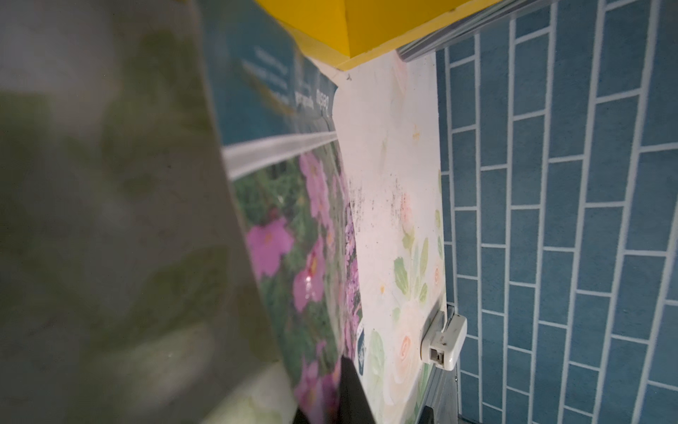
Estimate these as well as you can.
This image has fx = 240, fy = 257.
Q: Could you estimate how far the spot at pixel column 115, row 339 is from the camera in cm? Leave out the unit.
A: 6.8
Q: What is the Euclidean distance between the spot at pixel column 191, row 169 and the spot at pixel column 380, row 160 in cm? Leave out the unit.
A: 16.1
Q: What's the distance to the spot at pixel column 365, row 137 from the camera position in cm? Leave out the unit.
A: 18.5
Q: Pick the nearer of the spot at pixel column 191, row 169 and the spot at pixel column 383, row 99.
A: spot at pixel column 191, row 169
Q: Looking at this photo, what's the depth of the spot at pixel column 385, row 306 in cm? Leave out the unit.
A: 22.0
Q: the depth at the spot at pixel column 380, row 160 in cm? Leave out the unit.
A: 20.7
